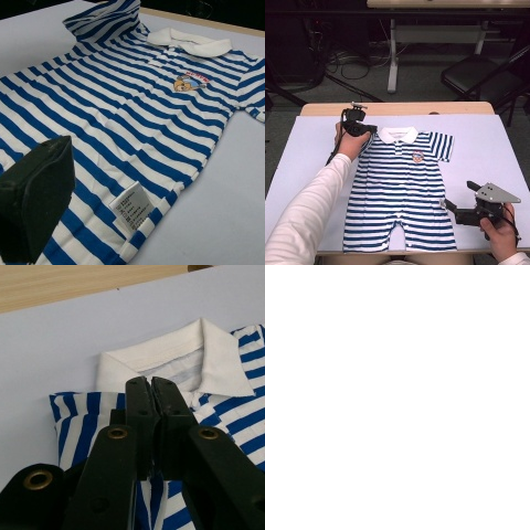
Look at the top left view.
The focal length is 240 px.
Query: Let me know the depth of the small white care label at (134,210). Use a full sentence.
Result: Seen from the camera, the small white care label at (134,210) lies at a depth of 154 millimetres.
